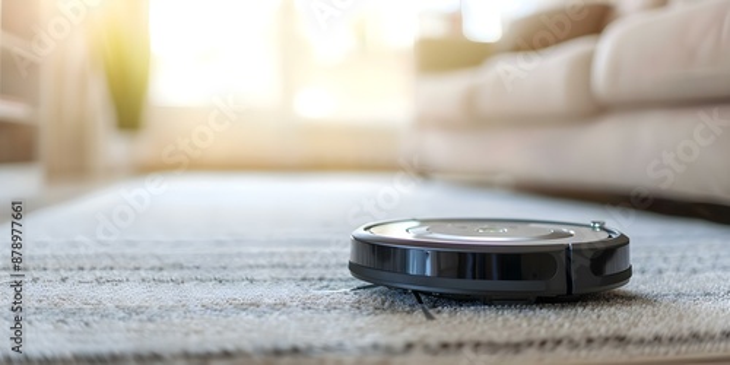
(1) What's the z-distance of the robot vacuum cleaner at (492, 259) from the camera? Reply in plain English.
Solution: Estimated at 1.38 m.
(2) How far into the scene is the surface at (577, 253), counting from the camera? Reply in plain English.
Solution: Roughly 1.40 m.
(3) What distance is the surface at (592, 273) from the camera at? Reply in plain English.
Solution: Depth: 1.42 m.
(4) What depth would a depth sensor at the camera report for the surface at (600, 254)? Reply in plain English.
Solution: Approximately 1.43 m.
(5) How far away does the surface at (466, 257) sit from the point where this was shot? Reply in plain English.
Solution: Around 1.38 m.
